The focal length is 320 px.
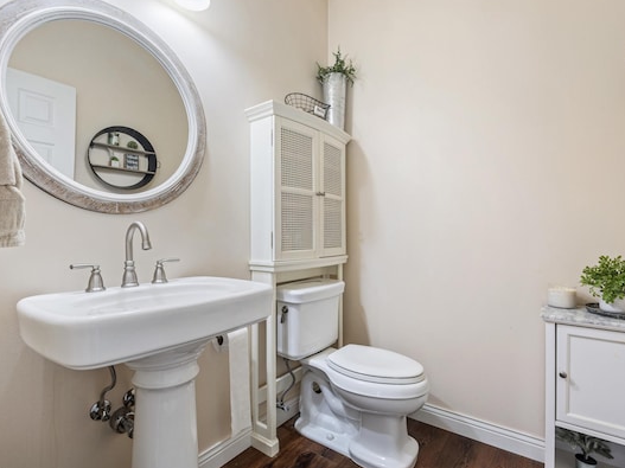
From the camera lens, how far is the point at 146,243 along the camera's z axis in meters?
1.05

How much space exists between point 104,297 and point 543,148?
6.25 feet

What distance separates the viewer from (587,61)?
1.44 metres

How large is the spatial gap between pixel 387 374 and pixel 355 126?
59.0 inches

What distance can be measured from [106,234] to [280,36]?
1462mm

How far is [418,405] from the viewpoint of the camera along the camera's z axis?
1.41m

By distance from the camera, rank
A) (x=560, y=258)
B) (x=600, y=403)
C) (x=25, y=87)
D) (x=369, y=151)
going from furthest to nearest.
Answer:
(x=369, y=151) → (x=560, y=258) → (x=600, y=403) → (x=25, y=87)

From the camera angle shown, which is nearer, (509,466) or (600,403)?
(600,403)

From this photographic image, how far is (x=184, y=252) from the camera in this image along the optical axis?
4.51 feet

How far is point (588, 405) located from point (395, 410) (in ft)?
2.35

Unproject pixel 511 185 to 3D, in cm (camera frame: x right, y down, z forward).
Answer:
(98, -24, 160)

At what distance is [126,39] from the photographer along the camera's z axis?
48.6 inches

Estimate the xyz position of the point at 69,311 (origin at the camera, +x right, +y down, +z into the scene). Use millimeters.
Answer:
(-650, 206, 863)

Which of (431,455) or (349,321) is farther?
(349,321)

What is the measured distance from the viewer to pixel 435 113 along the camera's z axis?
1817 millimetres

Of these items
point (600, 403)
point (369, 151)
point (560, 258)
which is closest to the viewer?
point (600, 403)

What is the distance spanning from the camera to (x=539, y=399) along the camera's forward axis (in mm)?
1531

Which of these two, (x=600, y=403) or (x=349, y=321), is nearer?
(x=600, y=403)

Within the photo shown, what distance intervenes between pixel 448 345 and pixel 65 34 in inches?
84.2

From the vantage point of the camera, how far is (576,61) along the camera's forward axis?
146 cm

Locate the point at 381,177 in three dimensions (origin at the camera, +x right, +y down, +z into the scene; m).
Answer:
(0.42, -0.35, 2.01)

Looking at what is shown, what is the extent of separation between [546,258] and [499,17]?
122 centimetres

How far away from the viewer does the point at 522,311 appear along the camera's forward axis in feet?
5.17
